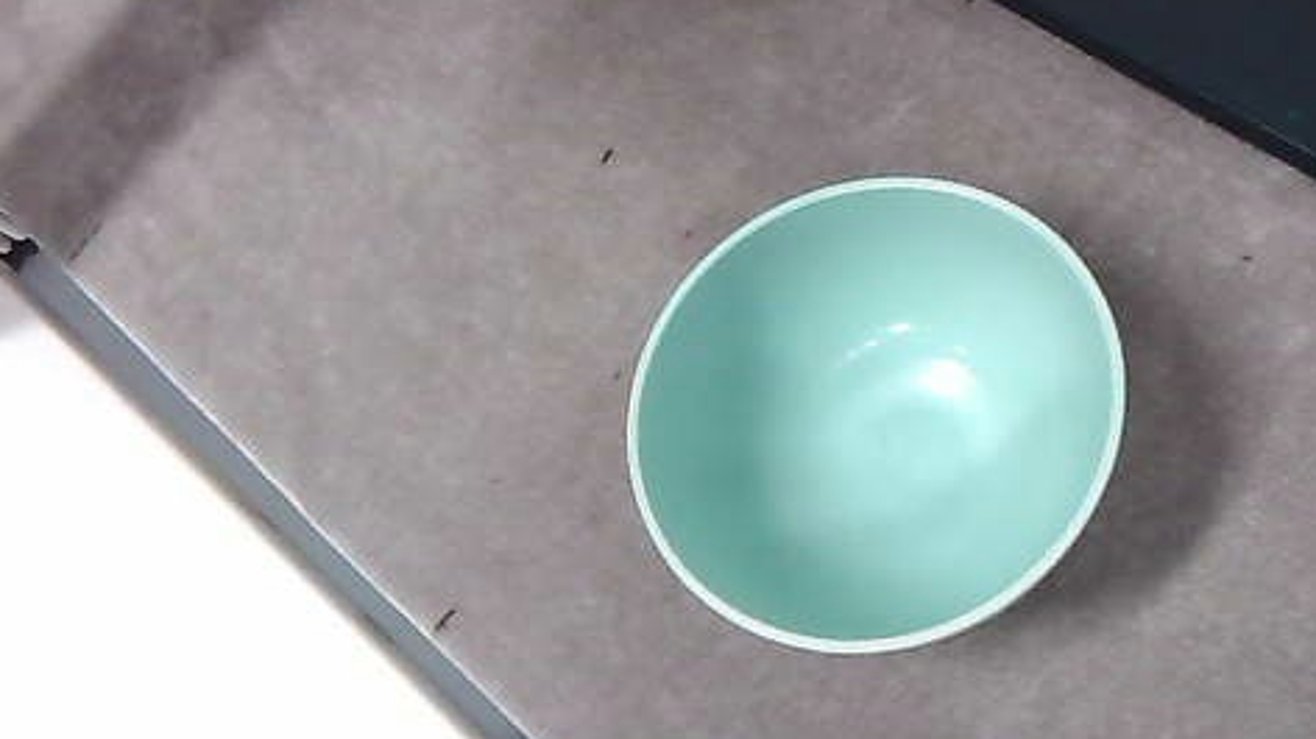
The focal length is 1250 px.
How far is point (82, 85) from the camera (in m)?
0.497
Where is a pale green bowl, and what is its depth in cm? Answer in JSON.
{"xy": [879, 405], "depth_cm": 35.2}
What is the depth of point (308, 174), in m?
0.448
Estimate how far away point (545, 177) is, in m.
0.415
